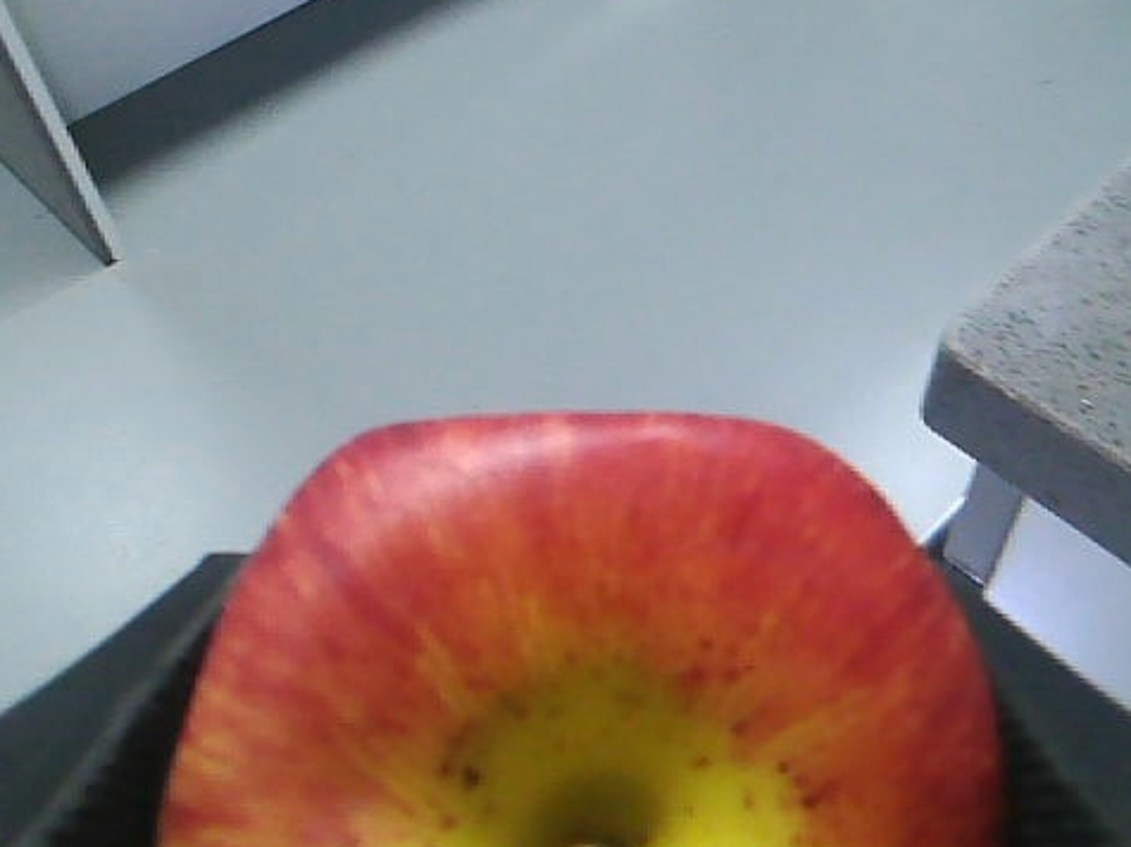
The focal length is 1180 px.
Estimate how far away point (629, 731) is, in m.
0.084
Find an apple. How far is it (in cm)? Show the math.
Position in the image: (565, 684)
Opposite edges: (196, 685), (986, 685)
Size in pixels = 986 − 196 = 790 px
True size ≈ 5.7 cm
Depth = focal length × true size / size in pixels = 1180 × 5.7 / 790 = 8.5 cm
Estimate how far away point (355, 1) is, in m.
1.916
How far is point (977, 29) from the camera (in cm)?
178.6
